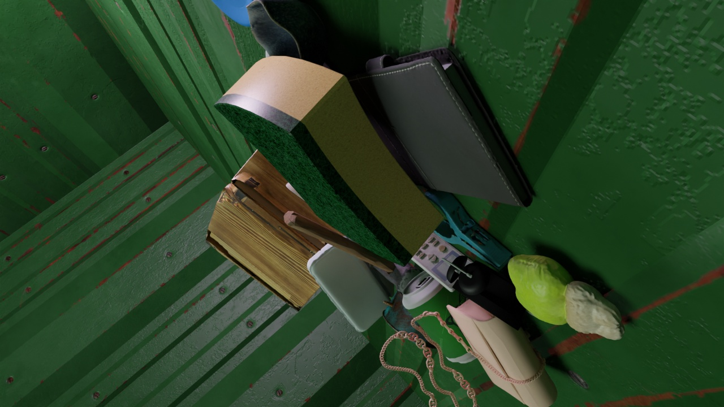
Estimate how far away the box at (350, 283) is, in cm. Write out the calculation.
Edge pixels: (320, 249), (381, 316)
True size ≈ 17.3 cm
Size in pixels = √((381 − 320)² + (316 − 249)²) = 91 px
Focal length ≈ 520 px
Depth = focal length × true size ÷ size in pixels = 520 × 17.3 ÷ 91 = 98.9 cm
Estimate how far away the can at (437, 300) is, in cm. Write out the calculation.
Edge pixels: (409, 281), (474, 359)
True size ≈ 15.9 cm
Size in pixels = √((474 − 409)² + (359 − 281)²) = 102 px
Depth = focal length × true size ÷ size in pixels = 520 × 15.9 ÷ 102 = 81.1 cm
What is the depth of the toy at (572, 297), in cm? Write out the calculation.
Edge pixels: (508, 260), (621, 338)
True size ≈ 13.3 cm
Size in pixels = √((621 − 508)² + (338 − 260)²) = 137 px
Depth = focal length × true size ÷ size in pixels = 520 × 13.3 ÷ 137 = 50.5 cm
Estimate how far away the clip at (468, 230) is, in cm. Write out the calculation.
Edge pixels: (424, 191), (502, 269)
True size ≈ 13.0 cm
Size in pixels = √((502 − 424)² + (269 − 191)²) = 110 px
Depth = focal length × true size ÷ size in pixels = 520 × 13.0 ÷ 110 = 61.5 cm
